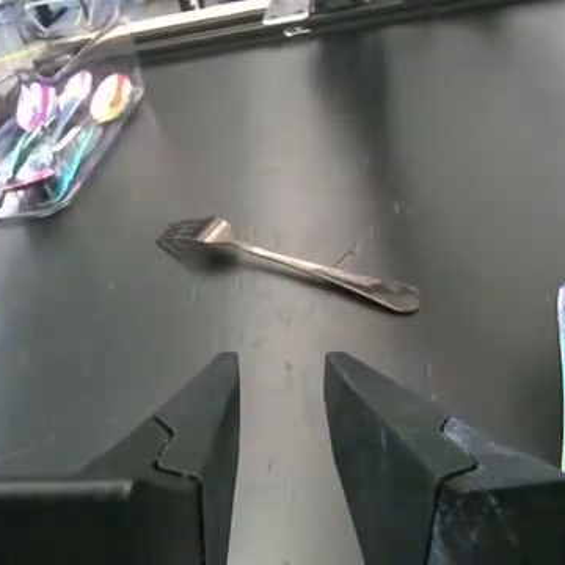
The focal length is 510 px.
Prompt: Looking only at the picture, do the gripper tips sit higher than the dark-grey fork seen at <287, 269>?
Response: No.

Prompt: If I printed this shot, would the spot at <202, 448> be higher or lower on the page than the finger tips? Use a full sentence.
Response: The spot at <202, 448> is lower in the shot.

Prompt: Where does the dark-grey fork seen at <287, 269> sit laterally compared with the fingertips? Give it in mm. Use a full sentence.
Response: Measured left/right from the fingertips, the dark-grey fork seen at <287, 269> sits 19 millimeters right.

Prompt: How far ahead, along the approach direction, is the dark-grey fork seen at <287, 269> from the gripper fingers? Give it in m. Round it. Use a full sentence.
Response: Looking down the gripper's axis, the fingertips are behind the dark-grey fork seen at <287, 269> by 0.18 meters.

